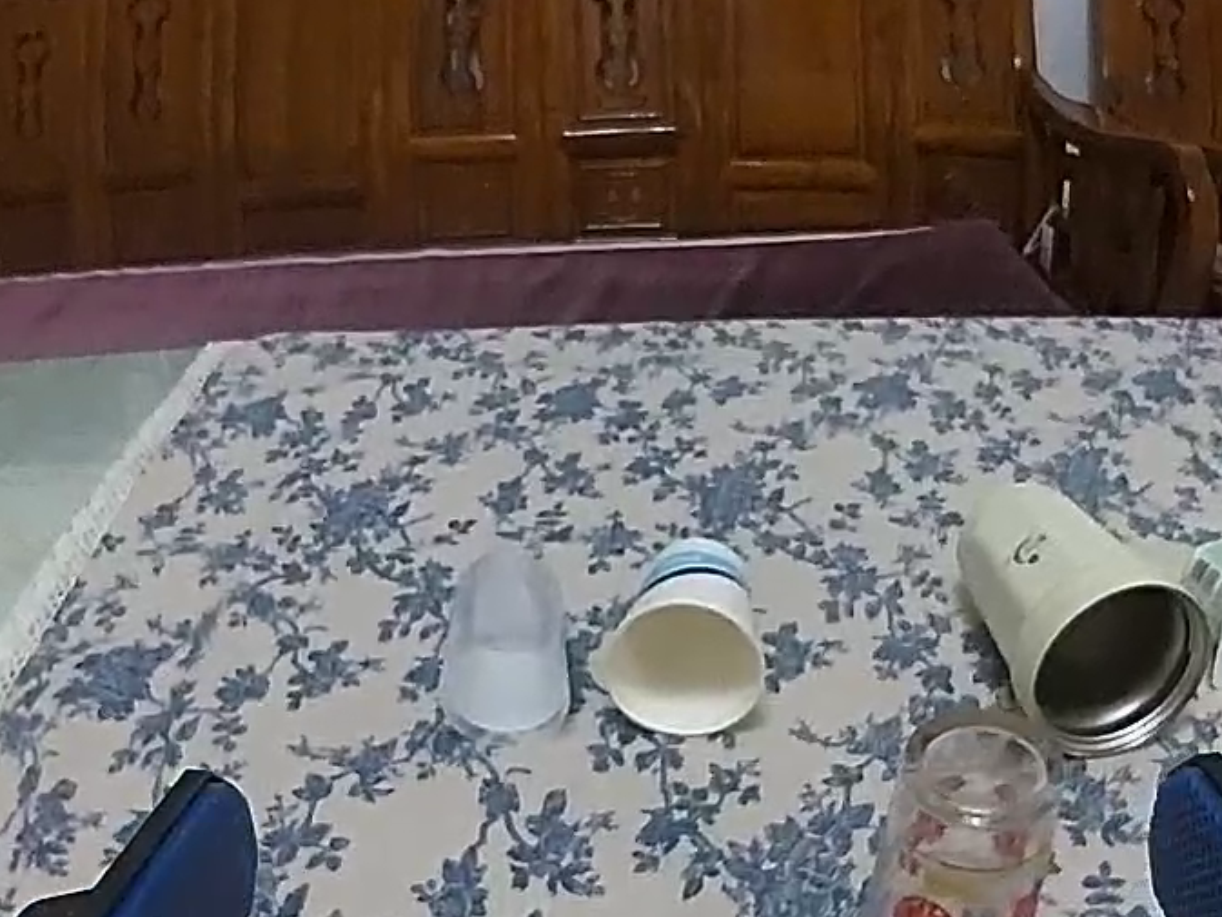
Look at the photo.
**Question:** Is the frosted plastic cup @ <502, 680> too wide to fit between the fingers when they open to 70 mm? Yes or no?
**Answer:** no

**Question:** Please state how far the frosted plastic cup @ <502, 680> has to travel left/right, up/down and forward/back, in directions relative to the camera, to get to the paper cup @ <683, 663>. Report lengths in mm. Use signs: + is right and down and forward.
**Answer:** 81, -6, 12

